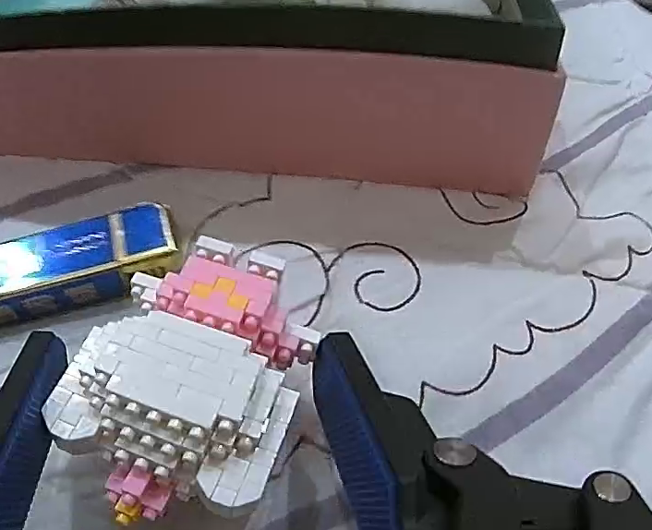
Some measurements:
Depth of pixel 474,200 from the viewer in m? 0.163
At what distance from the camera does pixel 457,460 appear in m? 0.079
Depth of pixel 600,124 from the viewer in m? 0.183
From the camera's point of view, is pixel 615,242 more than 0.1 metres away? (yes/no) Yes.
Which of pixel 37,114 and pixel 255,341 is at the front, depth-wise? pixel 255,341
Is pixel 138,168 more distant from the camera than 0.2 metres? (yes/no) No.
